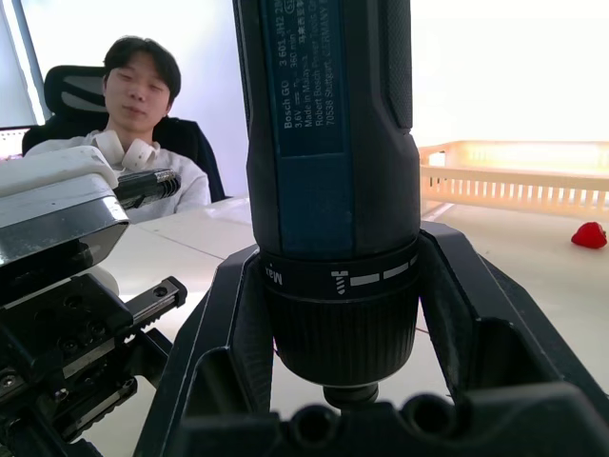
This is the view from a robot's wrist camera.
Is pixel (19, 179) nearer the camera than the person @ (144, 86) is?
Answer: yes
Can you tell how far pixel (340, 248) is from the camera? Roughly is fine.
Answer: 72 mm
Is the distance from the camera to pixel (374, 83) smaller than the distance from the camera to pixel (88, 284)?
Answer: yes
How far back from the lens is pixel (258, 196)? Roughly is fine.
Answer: 77 mm
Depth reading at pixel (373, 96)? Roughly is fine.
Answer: 66 mm
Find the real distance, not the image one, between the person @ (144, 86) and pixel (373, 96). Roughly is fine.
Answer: 1009 mm
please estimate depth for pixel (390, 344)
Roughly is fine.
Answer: 84 mm
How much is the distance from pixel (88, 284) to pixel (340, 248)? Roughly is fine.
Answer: 102 mm
